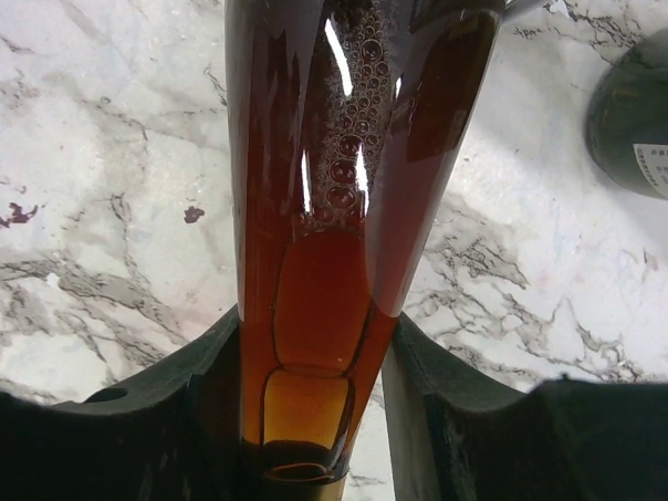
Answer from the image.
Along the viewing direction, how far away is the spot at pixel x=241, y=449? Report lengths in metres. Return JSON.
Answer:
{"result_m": 0.116}
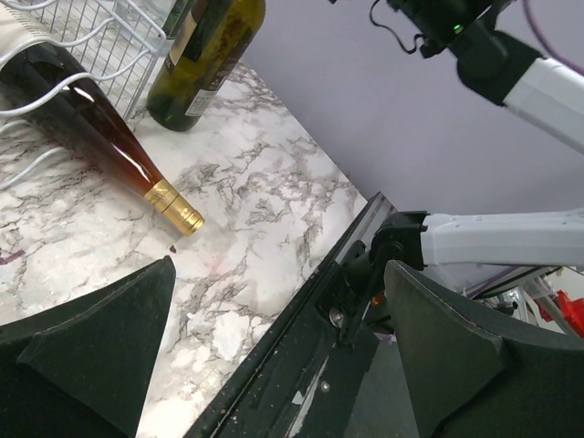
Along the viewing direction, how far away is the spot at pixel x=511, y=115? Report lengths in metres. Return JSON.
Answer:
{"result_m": 0.633}
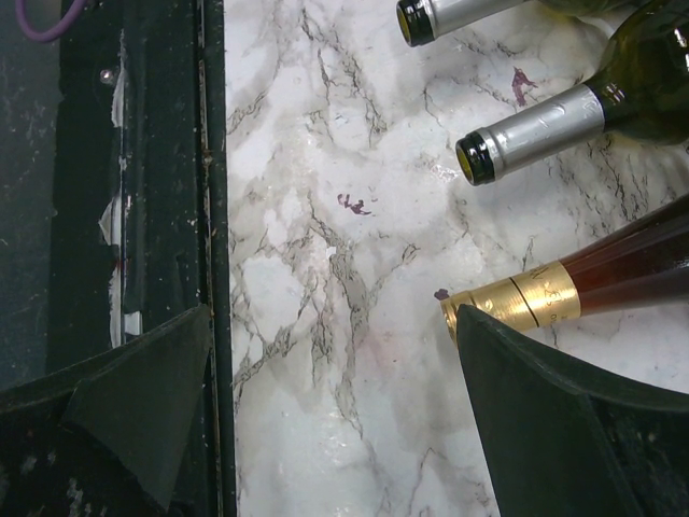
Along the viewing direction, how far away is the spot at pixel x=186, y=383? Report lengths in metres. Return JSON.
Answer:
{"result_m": 0.127}
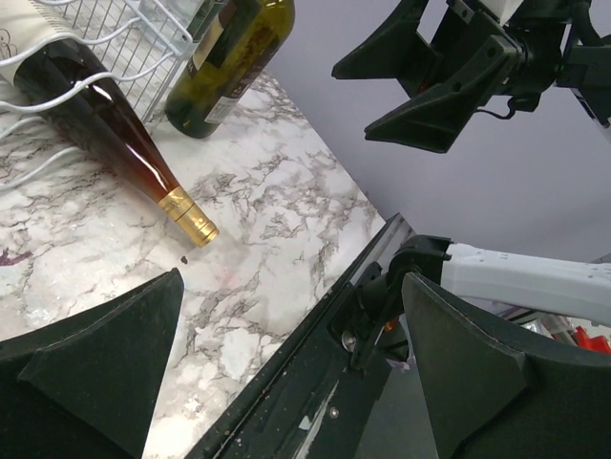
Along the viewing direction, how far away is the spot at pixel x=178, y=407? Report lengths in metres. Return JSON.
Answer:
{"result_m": 0.316}
